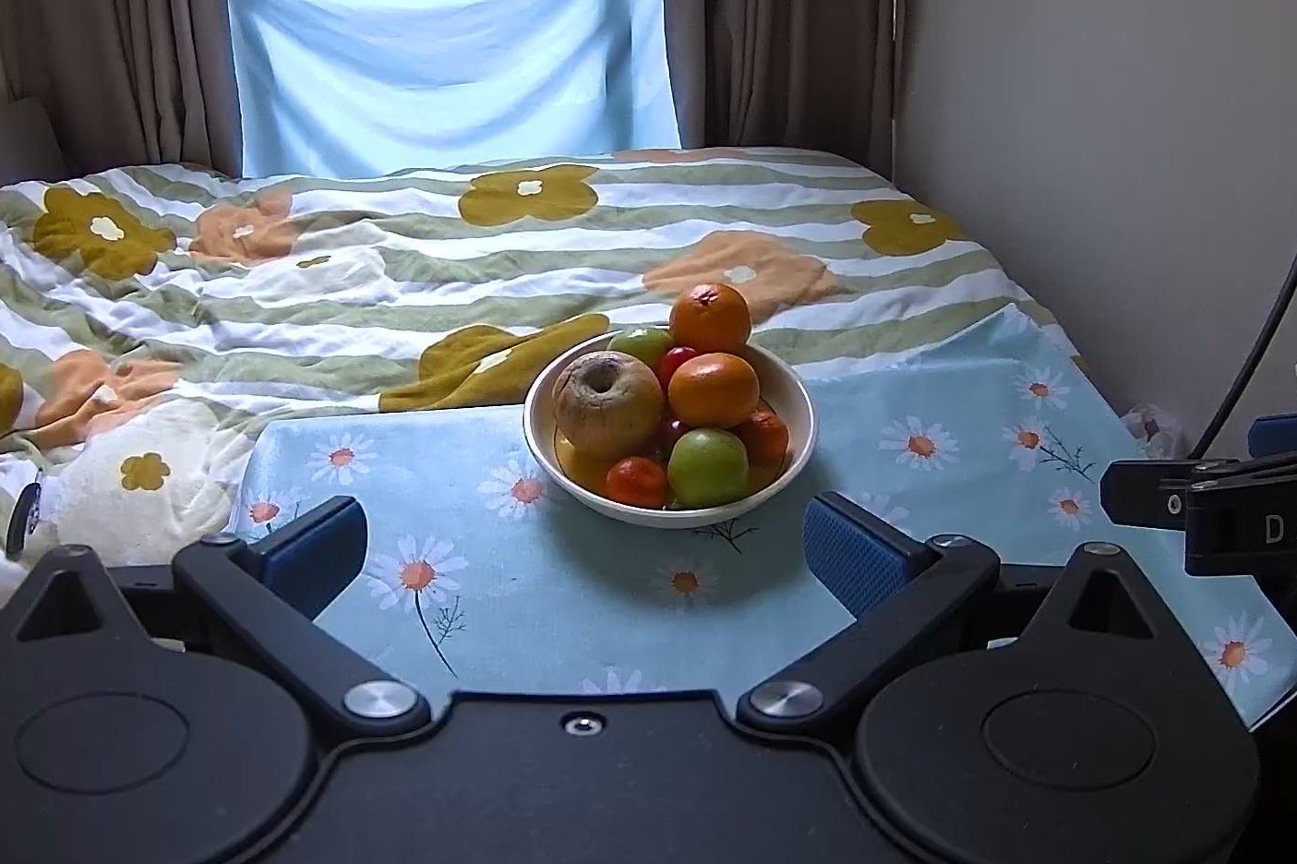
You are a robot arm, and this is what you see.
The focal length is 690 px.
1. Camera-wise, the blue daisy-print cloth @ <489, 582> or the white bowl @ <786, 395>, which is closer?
The blue daisy-print cloth
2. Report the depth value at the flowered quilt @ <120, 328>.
~0.975 m
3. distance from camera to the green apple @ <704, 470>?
~0.400 m
